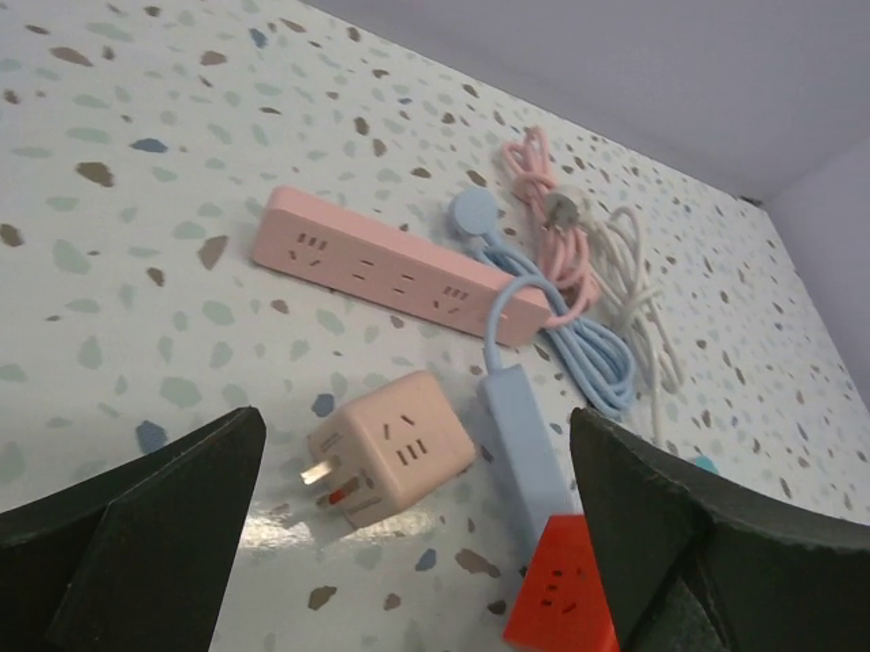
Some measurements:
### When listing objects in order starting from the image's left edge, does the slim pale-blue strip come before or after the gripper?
After.

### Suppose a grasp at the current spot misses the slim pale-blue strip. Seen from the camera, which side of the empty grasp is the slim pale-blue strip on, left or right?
Right.

